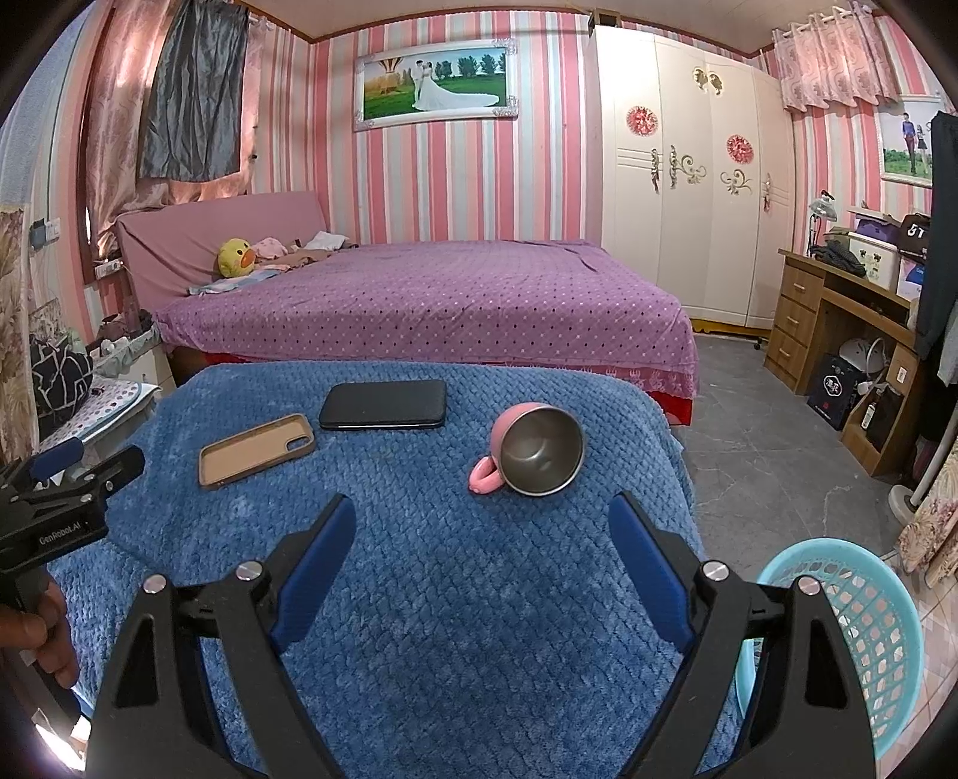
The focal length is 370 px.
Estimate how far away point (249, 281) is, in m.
1.53
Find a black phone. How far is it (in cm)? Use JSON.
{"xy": [367, 404], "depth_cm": 43.1}
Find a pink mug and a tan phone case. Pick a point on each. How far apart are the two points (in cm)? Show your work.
Pink mug: pixel (537, 442), depth ≈ 33.3 cm
Tan phone case: pixel (247, 453), depth ≈ 36.2 cm
Offset in the image plane ≈ 32.1 cm
Depth offset = 36.2 - 33.3 = 2.9 cm
Straight-line distance = √(offset in the image plane² + depth offset²) = √(32.1² + 2.9²) = 32.2 cm
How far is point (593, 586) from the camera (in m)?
0.23
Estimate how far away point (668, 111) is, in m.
1.60
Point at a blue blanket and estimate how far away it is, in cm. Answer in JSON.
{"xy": [480, 637], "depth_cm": 20.2}
